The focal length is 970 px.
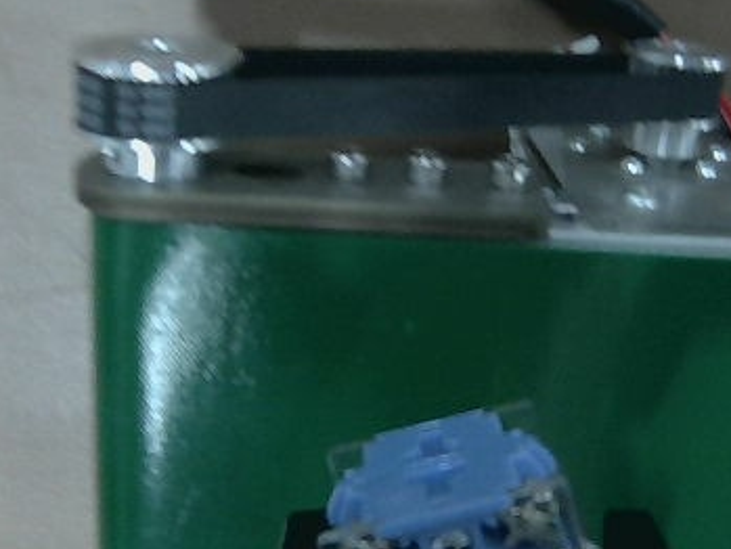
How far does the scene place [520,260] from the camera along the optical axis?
0.550ft

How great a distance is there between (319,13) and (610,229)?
0.296ft

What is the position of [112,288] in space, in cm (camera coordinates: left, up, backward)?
(4.4, -0.2, -16.9)

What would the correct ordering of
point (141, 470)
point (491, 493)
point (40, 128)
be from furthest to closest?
point (40, 128)
point (141, 470)
point (491, 493)

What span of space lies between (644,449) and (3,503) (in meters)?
0.18

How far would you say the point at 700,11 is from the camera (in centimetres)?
22.2

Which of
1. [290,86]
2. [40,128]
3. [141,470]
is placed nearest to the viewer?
[290,86]

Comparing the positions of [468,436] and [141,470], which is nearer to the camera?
[468,436]

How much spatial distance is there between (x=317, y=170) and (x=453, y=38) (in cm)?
7.0

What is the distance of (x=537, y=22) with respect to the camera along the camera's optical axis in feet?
0.73

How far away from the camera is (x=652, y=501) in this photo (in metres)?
0.19

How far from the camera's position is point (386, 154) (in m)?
0.18

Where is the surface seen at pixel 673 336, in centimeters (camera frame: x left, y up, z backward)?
(-5.6, -1.1, -17.5)

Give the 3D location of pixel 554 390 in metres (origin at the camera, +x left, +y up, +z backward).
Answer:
(-0.035, -0.021, -0.179)

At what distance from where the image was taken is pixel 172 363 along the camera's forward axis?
6.83 inches

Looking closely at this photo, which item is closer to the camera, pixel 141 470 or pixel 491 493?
pixel 491 493

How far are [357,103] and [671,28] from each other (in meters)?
0.10

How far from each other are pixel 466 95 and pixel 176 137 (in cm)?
5.1

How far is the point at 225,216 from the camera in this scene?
0.16 meters

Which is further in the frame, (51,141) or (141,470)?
(51,141)

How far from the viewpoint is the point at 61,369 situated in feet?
0.84

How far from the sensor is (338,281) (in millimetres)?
168

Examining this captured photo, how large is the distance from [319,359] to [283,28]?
0.09m
